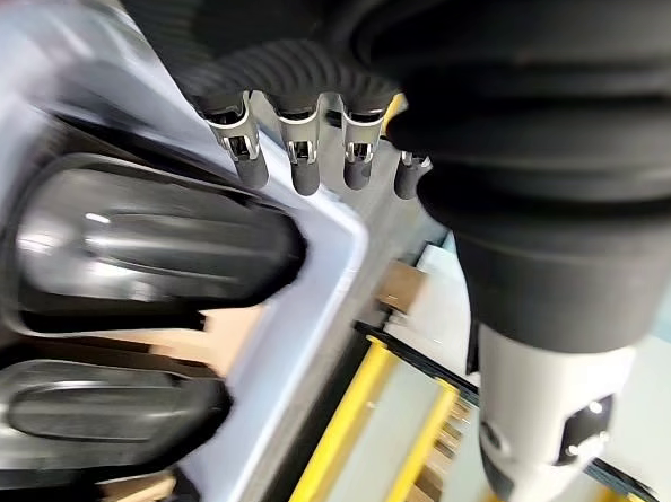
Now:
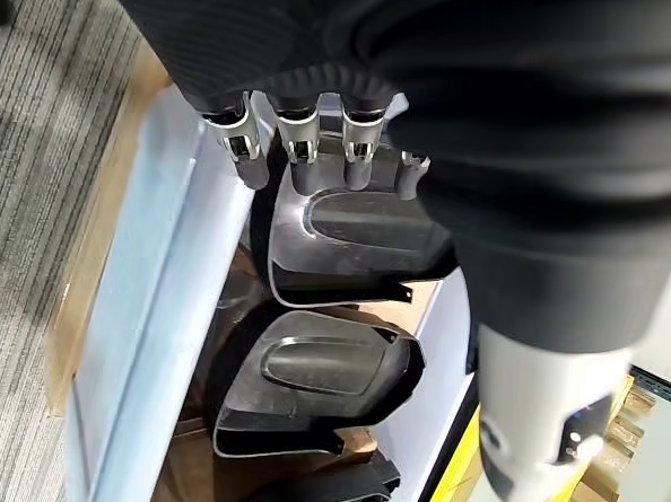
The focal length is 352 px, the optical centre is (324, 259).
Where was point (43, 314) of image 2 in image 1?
out of view
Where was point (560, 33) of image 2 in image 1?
on the gripper
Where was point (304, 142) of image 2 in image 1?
on the gripper
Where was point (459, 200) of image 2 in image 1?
on the gripper
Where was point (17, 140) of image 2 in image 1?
out of view
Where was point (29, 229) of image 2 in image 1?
out of view
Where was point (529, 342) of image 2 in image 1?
on the gripper
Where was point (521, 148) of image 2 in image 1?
on the gripper
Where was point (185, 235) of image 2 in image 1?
out of view
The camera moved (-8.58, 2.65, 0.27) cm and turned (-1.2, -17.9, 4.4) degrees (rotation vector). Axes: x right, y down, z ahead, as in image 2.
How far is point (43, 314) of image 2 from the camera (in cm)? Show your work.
Match in image 1: out of view, so can't triangulate
Estimated depth ≈ 57.0 cm
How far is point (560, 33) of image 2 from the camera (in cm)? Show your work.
Match in image 1: it moves with the camera, so can't triangulate
Estimated depth ≈ 4.1 cm
